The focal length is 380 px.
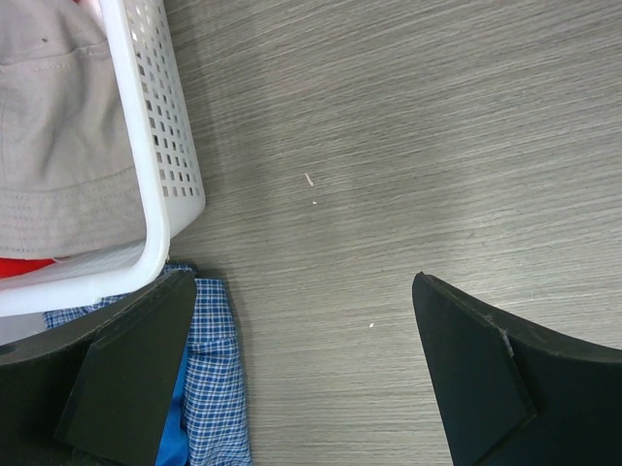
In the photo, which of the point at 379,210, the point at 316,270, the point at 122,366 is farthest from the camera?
the point at 316,270

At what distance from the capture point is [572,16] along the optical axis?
0.741 ft

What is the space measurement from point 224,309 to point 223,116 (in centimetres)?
15.2

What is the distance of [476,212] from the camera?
25.7 centimetres

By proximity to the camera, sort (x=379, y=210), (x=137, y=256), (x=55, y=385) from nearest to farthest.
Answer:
(x=55, y=385) < (x=137, y=256) < (x=379, y=210)

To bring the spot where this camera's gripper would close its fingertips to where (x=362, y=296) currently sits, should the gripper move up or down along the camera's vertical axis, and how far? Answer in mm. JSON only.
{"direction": "down", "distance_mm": 28}

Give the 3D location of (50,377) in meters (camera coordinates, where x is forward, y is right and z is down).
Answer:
(0.067, -0.046, 0.025)

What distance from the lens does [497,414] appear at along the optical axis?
86 millimetres

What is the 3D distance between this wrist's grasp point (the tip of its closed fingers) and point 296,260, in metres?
0.15

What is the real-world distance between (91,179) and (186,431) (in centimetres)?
19.8

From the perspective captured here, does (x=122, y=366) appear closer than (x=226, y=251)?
Yes

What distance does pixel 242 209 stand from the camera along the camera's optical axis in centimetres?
30.5

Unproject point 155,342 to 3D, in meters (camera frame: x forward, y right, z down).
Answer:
(0.112, -0.046, 0.032)

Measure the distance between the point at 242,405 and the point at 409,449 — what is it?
13.6 centimetres

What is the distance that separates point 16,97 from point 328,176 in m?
0.20

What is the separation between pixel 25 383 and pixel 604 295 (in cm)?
29.5

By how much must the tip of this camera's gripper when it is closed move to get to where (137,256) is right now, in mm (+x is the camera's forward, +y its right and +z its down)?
(88, -106, -5)

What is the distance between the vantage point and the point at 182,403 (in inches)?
11.28

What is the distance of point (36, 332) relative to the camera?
386 mm

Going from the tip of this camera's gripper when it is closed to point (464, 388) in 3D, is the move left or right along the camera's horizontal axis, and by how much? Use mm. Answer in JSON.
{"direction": "right", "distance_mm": 45}

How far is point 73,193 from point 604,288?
35.3 cm

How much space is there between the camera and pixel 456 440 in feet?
0.36

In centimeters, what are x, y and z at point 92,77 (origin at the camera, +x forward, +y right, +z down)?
(23.4, -13.6, -9.8)

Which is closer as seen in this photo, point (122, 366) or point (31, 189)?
point (122, 366)

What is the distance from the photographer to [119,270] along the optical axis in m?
0.22

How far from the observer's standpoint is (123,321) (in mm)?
95
